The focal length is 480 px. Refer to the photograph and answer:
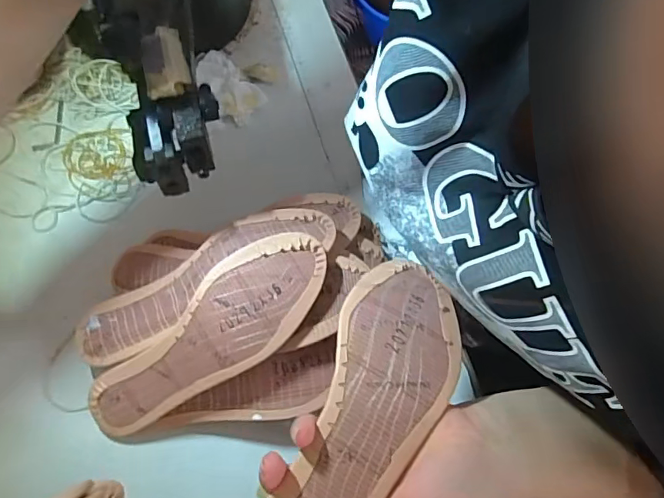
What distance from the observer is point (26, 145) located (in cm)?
50.4

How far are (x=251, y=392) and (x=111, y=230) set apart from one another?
226 millimetres

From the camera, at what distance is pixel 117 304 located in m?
0.399

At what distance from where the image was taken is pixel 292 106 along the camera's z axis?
550 millimetres

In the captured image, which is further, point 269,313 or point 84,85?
point 84,85

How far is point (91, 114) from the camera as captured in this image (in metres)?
0.524

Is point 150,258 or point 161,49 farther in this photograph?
point 150,258

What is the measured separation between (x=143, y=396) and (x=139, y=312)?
0.220 feet

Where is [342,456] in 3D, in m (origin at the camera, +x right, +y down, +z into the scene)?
(0.005, 0.112, 0.260)

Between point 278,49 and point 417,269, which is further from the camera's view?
point 278,49

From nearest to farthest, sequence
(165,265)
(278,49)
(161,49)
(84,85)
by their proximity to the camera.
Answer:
(161,49), (165,265), (84,85), (278,49)

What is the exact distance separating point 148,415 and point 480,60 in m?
0.349

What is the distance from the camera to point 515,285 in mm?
246

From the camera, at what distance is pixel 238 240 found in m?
0.392

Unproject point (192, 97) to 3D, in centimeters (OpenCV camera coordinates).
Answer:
(-9.7, -10.5, 33.1)

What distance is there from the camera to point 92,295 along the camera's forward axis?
44.6 centimetres

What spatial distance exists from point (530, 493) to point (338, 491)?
0.353 ft

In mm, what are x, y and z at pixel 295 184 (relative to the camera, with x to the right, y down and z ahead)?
(-41, -71, 526)

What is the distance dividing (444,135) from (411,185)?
0.134ft

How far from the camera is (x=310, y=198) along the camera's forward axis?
456mm

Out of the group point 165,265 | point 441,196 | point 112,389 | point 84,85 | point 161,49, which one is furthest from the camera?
point 84,85

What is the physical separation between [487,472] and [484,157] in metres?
0.164

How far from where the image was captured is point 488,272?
257 millimetres
